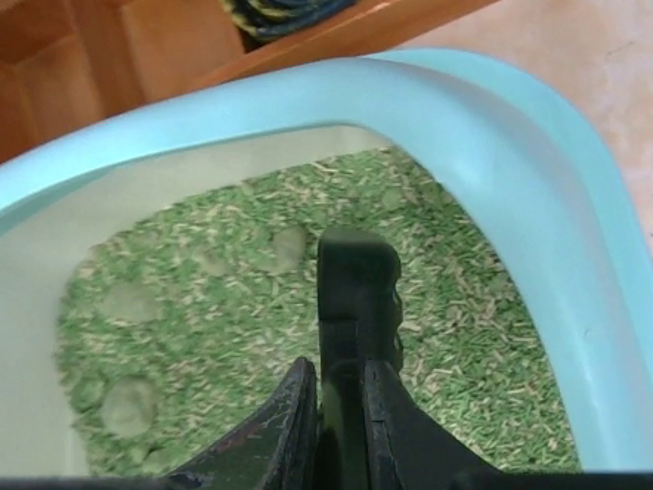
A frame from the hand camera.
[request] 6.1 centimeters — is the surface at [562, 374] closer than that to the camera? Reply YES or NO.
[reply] NO
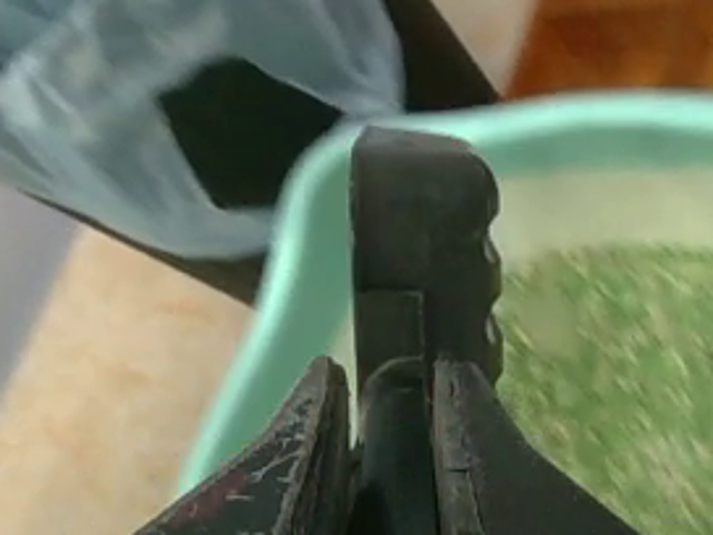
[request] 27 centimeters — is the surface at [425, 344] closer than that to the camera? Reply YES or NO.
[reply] YES
